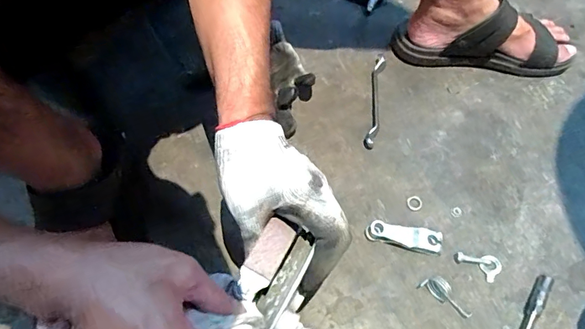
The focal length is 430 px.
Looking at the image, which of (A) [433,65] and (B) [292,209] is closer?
(B) [292,209]

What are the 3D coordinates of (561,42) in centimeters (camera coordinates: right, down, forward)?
(39.9, -18.1, 63.5)

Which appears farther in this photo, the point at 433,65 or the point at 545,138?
the point at 433,65

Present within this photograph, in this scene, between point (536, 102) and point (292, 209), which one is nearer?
point (292, 209)

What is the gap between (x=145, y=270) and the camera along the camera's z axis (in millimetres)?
271

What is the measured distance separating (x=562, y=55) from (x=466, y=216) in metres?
0.31

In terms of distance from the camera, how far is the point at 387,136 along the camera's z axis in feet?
1.91

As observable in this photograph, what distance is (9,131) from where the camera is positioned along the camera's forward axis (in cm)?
31.0

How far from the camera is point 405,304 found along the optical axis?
0.47 m

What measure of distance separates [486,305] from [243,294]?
30.3cm

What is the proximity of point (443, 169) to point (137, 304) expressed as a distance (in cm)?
42.6

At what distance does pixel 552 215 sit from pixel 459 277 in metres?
0.15

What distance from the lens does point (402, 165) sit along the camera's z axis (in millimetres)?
561

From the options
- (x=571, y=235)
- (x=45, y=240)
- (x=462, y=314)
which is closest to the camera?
(x=45, y=240)

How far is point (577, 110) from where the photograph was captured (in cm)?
62.1

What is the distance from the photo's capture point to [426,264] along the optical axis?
0.50 meters

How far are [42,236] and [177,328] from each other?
0.341ft

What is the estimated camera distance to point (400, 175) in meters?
0.55

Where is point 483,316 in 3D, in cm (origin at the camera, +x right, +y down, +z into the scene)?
(21.0, 16.7, 47.1)

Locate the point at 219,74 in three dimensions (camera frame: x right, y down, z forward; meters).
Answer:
(-0.061, -0.074, 0.353)

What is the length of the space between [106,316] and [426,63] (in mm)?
561

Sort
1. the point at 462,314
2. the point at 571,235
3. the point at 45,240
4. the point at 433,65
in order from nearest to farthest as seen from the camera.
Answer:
the point at 45,240 < the point at 462,314 < the point at 571,235 < the point at 433,65

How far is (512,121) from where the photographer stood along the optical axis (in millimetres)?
606
